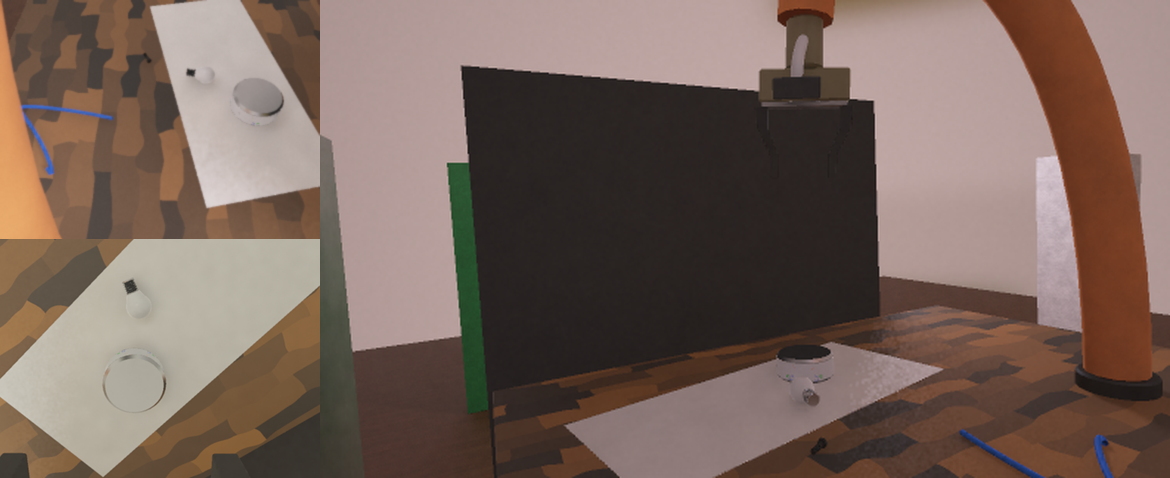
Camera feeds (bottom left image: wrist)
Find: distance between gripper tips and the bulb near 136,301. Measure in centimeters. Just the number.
25.9
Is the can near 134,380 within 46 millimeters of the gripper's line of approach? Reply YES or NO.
NO
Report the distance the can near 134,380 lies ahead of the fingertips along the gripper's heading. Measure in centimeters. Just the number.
25.3
